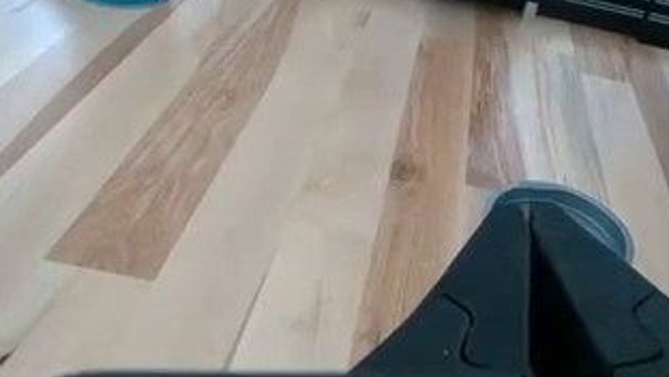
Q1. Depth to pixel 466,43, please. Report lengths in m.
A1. It's 0.545 metres away.

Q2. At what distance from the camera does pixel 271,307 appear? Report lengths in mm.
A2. 312 millimetres, roughly.

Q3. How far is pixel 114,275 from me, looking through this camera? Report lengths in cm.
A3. Its depth is about 31.8 centimetres.

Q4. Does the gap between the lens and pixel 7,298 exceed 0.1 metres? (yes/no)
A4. Yes

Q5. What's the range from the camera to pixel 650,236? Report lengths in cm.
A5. Approximately 37.7 centimetres.

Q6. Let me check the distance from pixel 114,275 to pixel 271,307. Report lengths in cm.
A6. 6.7 centimetres or so.

